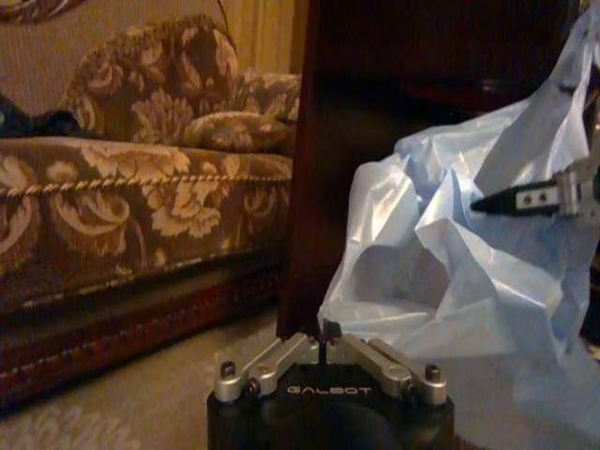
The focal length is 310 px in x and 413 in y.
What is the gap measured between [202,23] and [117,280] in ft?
3.820

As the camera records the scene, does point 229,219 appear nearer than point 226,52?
Yes

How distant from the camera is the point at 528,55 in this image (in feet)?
1.231

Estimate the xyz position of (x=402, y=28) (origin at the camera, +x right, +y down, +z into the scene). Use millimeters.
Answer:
(155, -234, 472)

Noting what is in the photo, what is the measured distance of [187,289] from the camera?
90.4 centimetres

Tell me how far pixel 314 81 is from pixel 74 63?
122.1cm

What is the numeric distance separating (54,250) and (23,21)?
3.522 ft

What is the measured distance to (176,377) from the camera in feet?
2.761

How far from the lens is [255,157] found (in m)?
1.016

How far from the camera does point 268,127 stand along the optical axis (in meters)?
1.186

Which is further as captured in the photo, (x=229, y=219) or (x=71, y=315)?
(x=229, y=219)

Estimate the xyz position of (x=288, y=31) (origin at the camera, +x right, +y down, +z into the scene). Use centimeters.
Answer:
(-16.0, -156.4, 321.0)

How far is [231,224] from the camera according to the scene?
873mm

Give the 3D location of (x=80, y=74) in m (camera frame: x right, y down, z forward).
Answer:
(-0.815, -0.423, 1.106)

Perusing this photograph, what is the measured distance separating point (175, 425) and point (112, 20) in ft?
4.515

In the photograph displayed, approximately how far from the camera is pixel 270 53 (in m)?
3.068

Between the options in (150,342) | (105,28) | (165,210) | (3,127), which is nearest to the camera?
(165,210)

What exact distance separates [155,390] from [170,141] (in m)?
0.798

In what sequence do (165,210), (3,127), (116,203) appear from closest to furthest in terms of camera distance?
(116,203)
(165,210)
(3,127)

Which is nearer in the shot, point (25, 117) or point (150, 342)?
point (150, 342)

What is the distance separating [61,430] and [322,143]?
2.430 ft

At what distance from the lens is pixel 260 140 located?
1164mm

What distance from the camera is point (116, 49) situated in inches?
46.84
